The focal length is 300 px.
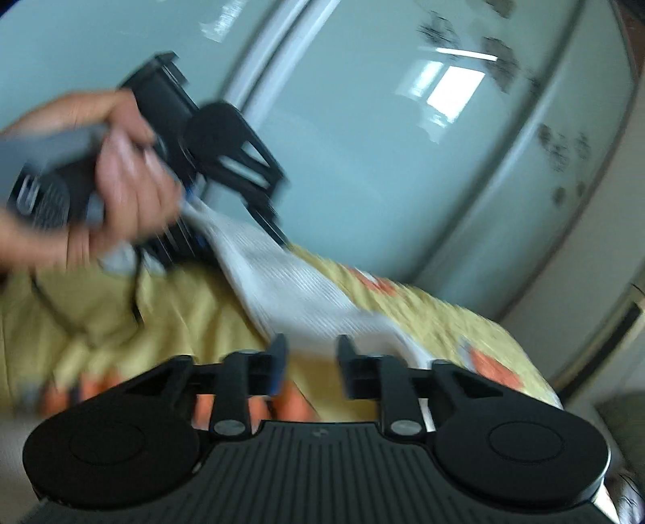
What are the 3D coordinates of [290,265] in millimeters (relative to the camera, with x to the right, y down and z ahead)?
(-28, -4, 302)

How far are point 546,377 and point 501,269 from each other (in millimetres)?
601

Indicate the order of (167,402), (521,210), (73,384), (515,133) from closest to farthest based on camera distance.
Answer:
1. (167,402)
2. (73,384)
3. (515,133)
4. (521,210)

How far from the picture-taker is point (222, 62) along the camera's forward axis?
456 millimetres

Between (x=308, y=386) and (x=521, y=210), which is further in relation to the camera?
(x=521, y=210)

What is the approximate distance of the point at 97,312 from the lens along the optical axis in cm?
15.4

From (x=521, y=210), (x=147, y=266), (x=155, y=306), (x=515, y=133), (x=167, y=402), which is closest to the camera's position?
(x=167, y=402)

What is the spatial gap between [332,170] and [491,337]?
51.6cm

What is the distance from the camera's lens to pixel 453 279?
3.415 feet

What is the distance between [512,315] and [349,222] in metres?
1.151

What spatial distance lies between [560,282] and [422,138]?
1.126 metres

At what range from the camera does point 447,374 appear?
7.9cm

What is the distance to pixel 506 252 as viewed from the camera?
1.057m

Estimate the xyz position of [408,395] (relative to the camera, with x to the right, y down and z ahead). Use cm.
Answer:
(2.4, 3.3, 7.1)

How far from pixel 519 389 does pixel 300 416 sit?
1.515ft

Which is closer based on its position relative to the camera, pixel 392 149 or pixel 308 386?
pixel 308 386

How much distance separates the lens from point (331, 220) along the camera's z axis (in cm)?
76.9

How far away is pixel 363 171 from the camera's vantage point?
2.302 ft

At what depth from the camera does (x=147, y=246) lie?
0.213m

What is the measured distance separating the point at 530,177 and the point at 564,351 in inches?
33.34

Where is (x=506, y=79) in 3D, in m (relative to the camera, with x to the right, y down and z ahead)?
(0.542, -0.549, 0.610)

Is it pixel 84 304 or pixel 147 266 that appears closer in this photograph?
pixel 84 304

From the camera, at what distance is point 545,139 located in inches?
28.92
